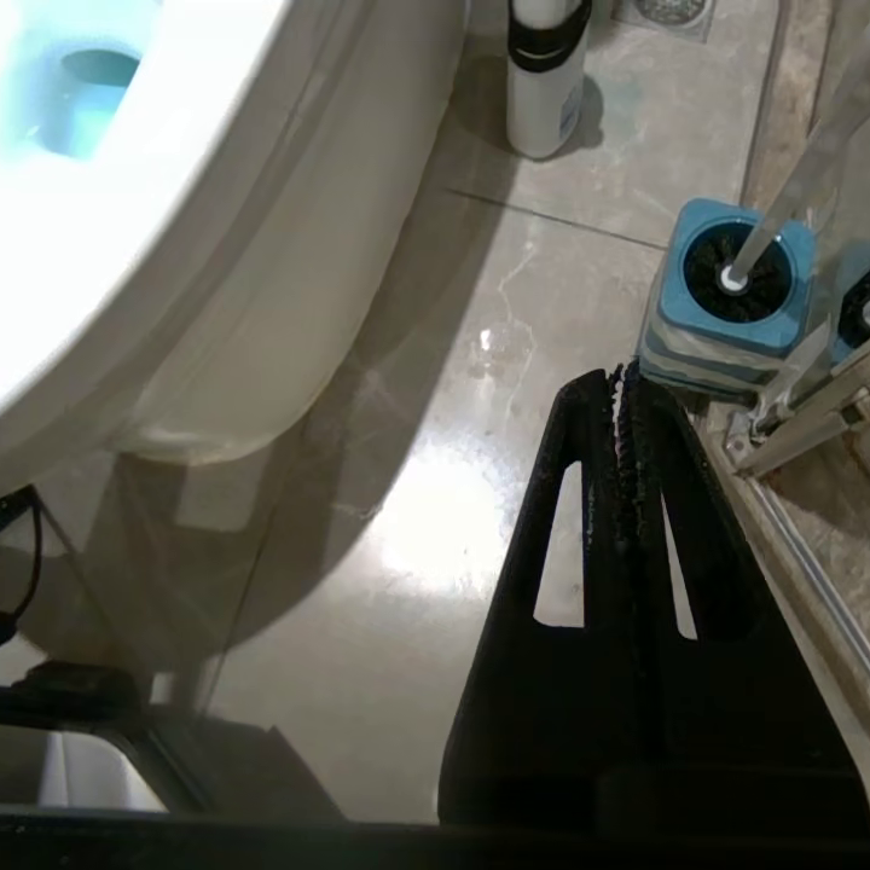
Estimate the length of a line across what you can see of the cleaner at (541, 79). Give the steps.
Actual size ≈ 6.2 cm
Edges: (508, 79), (583, 79)
Size in the image = 583 − 508 = 75 px
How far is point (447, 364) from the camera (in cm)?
67.5
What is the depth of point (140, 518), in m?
0.646
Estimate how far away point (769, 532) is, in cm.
61.5
